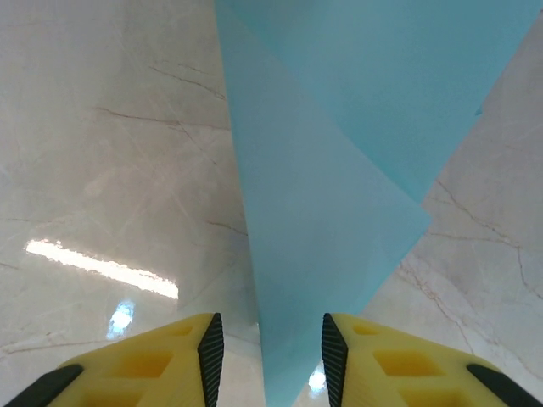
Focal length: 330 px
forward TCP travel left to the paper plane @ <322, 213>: 38 millimetres
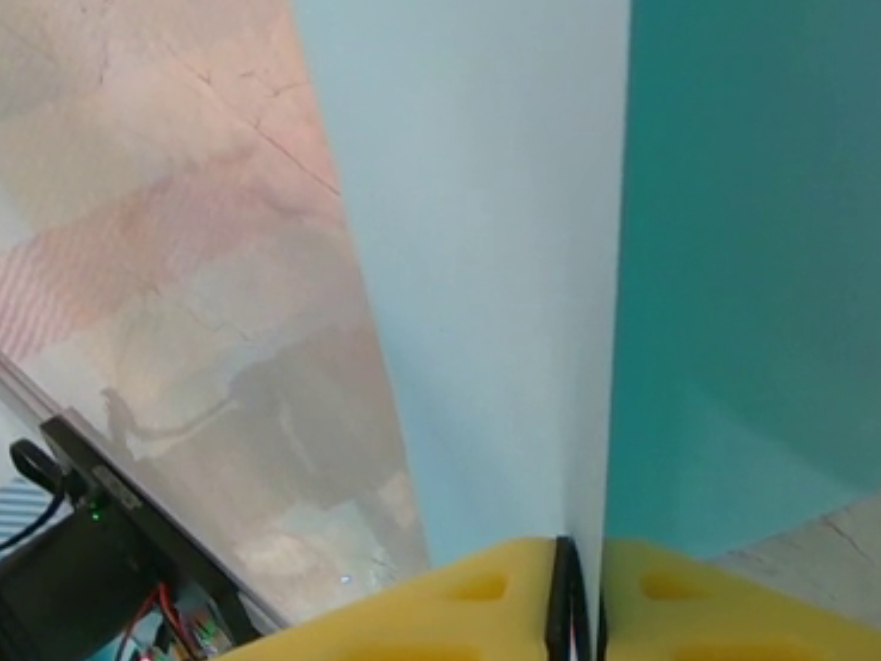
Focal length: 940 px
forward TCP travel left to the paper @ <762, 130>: 10 millimetres
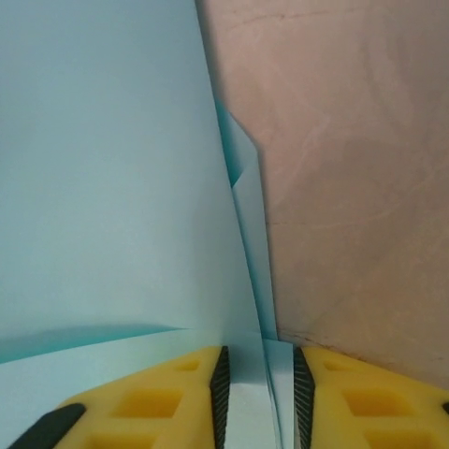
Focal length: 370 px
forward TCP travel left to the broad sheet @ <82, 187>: 15 millimetres
